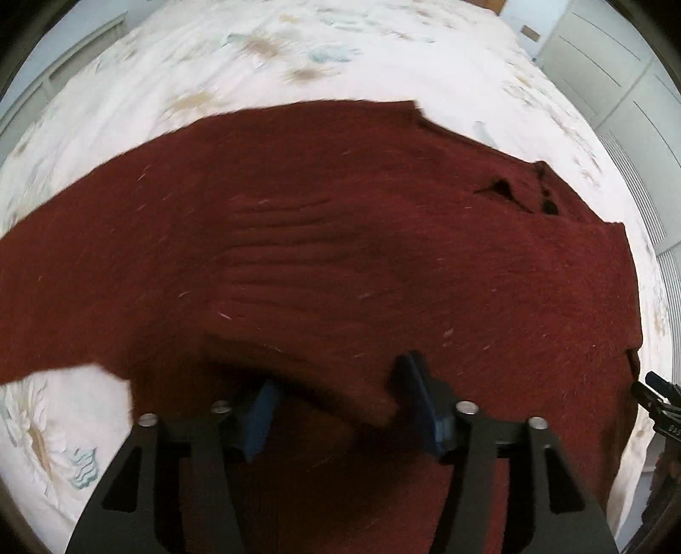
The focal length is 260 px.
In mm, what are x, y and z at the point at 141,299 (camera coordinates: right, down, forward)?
(-102, 6, 103)

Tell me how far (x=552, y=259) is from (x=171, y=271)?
0.838 ft

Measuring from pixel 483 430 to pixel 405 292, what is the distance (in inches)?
3.11

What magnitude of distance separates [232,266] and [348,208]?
65mm

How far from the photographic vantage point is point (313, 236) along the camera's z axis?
0.415ft

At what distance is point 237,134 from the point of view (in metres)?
0.136

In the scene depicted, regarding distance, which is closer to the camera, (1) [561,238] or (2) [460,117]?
(1) [561,238]

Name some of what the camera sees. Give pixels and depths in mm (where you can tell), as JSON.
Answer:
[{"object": "pale flowered bed cover", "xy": [298, 56]}, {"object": "dark red knitted sweater", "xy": [341, 239], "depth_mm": 128}, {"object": "ribbed cuff", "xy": [290, 256], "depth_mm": 123}]

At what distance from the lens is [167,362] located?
3.82 inches

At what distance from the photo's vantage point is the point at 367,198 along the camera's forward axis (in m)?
0.134

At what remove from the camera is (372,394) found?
0.363 feet

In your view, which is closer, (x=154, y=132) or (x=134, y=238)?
(x=134, y=238)

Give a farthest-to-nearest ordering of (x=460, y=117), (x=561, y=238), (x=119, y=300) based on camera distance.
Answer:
(x=460, y=117) → (x=561, y=238) → (x=119, y=300)

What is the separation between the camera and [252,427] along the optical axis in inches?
2.84

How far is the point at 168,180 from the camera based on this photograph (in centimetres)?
12.3

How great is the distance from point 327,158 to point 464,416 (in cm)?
14.4

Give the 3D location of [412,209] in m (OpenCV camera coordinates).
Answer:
(0.038, -0.044, 0.140)

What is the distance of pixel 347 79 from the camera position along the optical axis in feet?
0.659
